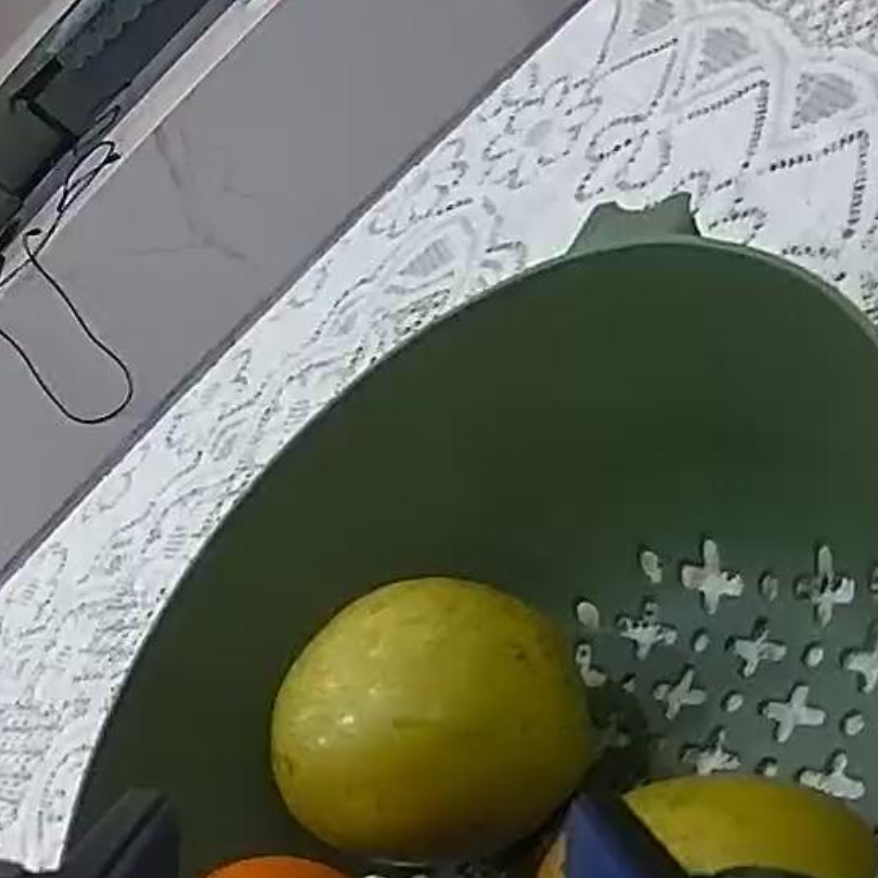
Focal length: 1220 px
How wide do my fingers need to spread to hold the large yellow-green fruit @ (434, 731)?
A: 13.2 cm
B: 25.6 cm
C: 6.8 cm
C
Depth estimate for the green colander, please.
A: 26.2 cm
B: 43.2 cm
A
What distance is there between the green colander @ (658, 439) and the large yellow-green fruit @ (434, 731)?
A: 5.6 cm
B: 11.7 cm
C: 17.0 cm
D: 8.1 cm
D
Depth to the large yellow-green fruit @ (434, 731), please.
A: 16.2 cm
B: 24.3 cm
B
